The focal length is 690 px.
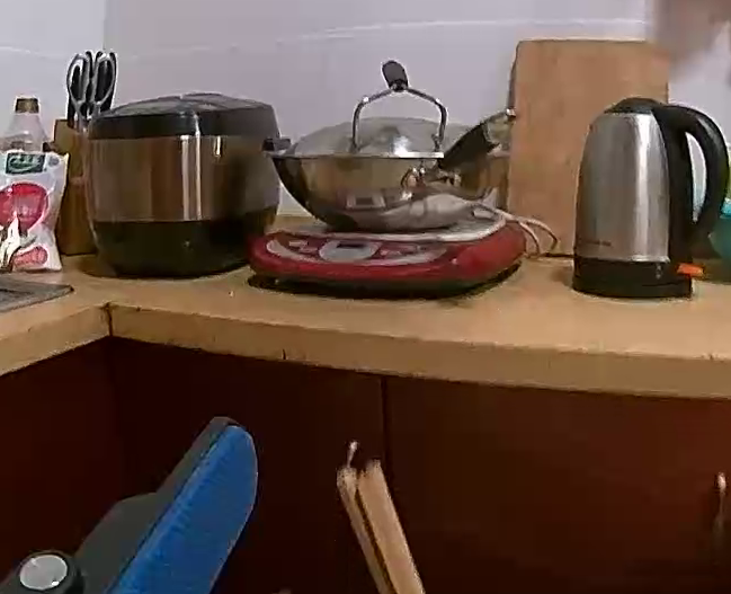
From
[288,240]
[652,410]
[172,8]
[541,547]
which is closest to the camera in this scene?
[652,410]

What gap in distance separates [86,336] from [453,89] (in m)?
0.731

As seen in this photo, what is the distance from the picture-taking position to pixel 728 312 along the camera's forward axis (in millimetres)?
669

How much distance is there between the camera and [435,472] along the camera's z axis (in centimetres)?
66.3

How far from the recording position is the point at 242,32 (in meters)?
1.287

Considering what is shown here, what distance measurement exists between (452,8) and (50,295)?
2.613 ft

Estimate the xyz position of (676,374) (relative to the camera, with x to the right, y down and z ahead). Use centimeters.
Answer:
(25.9, 6.9, 54.3)

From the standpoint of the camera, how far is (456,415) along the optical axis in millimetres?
643

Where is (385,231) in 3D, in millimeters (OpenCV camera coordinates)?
(24, -80, 851)

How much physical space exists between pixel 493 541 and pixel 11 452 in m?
0.504

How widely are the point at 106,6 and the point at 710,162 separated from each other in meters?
1.338

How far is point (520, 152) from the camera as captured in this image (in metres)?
1.075

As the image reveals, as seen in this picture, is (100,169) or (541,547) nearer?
(541,547)

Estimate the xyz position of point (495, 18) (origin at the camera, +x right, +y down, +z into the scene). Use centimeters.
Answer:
(20.7, -47.0, 109.5)

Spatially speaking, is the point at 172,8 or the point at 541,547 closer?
the point at 541,547

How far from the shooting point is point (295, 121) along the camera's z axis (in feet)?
4.166

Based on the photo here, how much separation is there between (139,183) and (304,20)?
542mm

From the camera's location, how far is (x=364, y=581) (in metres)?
0.727

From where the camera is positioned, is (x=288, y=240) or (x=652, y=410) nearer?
(x=652, y=410)

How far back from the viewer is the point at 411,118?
0.779m

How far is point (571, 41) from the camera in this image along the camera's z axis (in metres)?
1.037

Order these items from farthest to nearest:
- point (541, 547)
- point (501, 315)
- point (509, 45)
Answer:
point (509, 45) → point (501, 315) → point (541, 547)

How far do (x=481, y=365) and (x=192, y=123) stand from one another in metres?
0.511
